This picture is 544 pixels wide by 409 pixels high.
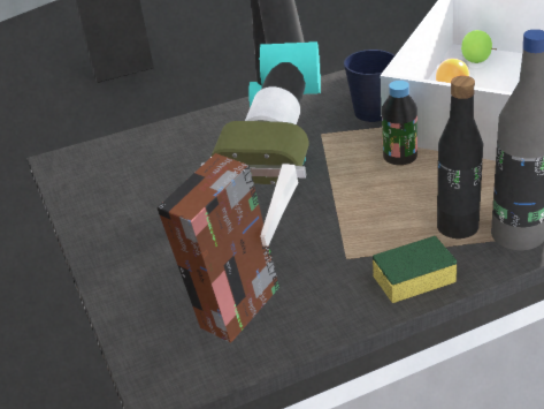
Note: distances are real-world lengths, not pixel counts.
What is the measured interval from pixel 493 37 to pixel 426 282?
2.323 ft

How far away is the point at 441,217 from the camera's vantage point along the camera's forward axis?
1.183 m

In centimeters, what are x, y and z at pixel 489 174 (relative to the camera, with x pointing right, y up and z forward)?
(33.5, 4.7, 130.3)

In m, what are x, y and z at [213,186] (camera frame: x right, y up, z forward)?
(-0.051, 0.016, 0.766)

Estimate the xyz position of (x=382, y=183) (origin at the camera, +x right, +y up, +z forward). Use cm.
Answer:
(16.9, 3.2, 131.2)

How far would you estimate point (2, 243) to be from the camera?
283.2 centimetres

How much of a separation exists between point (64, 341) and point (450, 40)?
1.389 m

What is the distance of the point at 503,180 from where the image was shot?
1104 mm

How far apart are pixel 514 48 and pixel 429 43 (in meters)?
0.201

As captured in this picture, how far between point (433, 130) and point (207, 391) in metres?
0.582

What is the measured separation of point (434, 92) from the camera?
51.70 inches

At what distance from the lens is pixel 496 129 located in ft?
4.263

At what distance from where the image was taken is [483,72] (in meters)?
1.563

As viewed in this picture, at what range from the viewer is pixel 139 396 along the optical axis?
39.98 inches

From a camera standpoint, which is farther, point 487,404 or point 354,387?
point 487,404

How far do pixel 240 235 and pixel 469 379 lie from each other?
25.6cm

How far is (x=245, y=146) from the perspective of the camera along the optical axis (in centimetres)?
89.6

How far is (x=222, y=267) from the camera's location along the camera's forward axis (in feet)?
2.612

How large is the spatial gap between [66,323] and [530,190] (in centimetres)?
171.0
